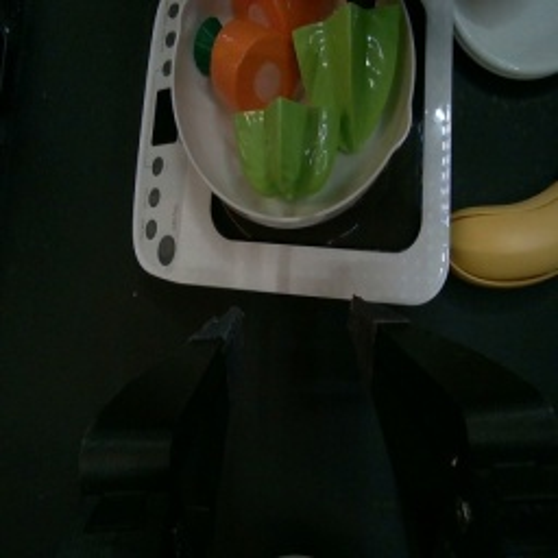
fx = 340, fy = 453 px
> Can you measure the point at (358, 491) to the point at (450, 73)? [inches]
~7 in
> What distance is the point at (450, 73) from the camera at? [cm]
~18 cm
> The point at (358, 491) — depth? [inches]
~8 in
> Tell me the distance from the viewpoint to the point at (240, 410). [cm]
~21 cm
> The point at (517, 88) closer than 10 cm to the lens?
no
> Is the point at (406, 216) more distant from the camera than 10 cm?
yes
